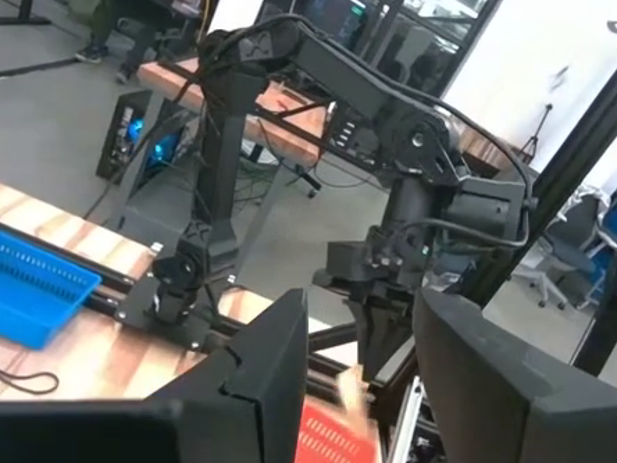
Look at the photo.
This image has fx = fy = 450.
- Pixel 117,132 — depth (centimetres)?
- 244.4 cm.
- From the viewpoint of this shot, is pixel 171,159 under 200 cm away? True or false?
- False.
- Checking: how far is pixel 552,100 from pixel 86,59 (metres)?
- 4.301 m.
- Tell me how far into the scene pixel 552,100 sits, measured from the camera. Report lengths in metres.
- 4.115 m.
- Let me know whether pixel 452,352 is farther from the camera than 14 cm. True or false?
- False.
